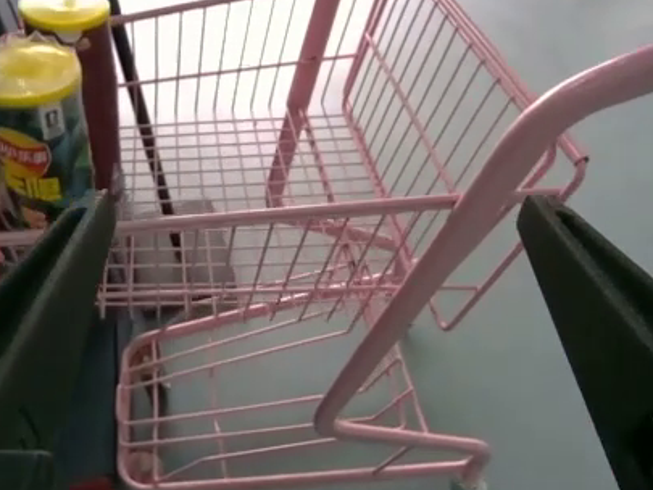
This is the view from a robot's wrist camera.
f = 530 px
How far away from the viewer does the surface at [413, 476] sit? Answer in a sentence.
From the viewpoint of this photo, the surface at [413, 476] is 902 mm away.
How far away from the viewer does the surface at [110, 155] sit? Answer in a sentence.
From the viewpoint of this photo, the surface at [110, 155] is 493 mm away.
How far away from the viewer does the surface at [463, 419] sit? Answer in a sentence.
From the viewpoint of this photo, the surface at [463, 419] is 1101 mm away.
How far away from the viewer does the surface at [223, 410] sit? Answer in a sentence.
From the viewpoint of this photo, the surface at [223, 410] is 1011 mm away.
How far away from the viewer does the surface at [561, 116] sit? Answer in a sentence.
From the viewpoint of this photo, the surface at [561, 116] is 315 mm away.
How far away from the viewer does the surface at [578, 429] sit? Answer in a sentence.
From the viewpoint of this photo, the surface at [578, 429] is 1108 mm away.
